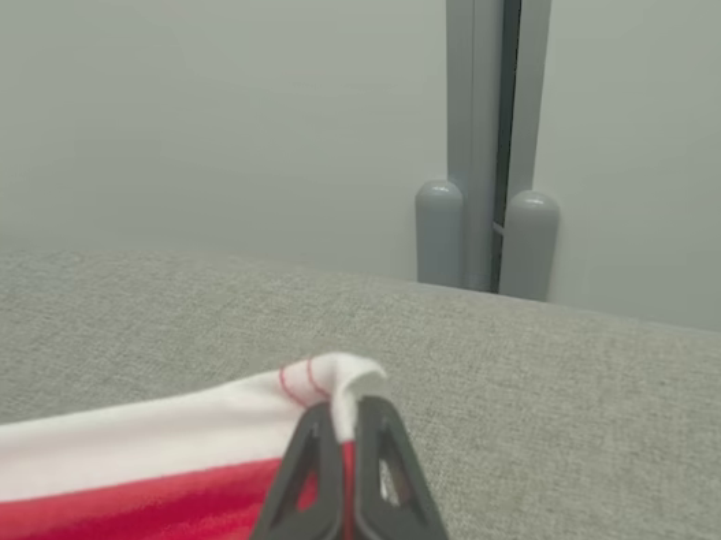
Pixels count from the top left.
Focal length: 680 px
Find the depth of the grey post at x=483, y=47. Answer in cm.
About 49.0 centimetres.

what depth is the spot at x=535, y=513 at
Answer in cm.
About 15.1 centimetres.

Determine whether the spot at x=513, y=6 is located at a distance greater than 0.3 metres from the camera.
Yes.

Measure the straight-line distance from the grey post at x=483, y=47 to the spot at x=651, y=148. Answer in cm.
About 13.4 centimetres.

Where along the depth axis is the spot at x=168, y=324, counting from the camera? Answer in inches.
About 8.9 inches.

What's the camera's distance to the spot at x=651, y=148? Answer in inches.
About 18.8 inches.

